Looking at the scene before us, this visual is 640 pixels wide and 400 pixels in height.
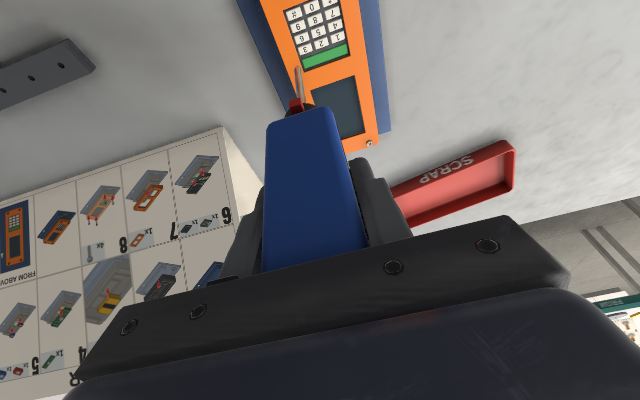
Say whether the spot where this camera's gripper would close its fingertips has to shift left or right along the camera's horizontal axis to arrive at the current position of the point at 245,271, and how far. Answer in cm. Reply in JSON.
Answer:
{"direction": "left", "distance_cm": 2.5}

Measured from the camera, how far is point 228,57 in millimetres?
306

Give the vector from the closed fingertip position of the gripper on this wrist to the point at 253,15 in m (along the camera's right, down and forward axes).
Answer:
(-0.067, -0.183, 0.116)

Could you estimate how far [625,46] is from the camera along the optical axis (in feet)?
1.154

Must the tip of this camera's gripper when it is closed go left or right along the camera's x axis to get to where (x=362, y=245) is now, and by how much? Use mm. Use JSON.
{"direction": "right", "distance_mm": 17}

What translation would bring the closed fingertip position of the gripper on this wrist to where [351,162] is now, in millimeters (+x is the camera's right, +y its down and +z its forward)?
(19, -12, -12)

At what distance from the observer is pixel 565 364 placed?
0.036 meters

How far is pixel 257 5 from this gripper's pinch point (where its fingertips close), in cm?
21.5

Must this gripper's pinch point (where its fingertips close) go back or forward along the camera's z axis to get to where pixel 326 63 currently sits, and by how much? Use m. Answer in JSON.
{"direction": "forward", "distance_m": 0.121}

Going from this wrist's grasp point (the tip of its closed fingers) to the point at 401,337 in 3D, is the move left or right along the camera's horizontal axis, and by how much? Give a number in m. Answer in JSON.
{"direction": "right", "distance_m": 0.016}

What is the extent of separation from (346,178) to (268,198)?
3.6 centimetres

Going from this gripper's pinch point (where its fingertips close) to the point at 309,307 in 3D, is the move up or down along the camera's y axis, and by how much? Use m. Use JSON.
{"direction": "down", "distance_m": 0.033}

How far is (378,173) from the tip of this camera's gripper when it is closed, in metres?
0.346

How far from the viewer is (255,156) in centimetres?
41.9

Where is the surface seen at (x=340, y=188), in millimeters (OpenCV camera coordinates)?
(8, -5, 108)

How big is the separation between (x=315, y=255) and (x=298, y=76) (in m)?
0.182

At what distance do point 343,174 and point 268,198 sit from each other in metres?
0.035

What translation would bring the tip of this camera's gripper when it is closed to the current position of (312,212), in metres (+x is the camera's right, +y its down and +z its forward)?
(-0.001, 0.014, -0.051)

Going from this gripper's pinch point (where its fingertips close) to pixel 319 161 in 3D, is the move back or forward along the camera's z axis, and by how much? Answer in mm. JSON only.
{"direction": "back", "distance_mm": 34}

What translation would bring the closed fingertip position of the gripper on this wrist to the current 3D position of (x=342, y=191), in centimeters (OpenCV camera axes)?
(1.1, 0.5, -4.9)
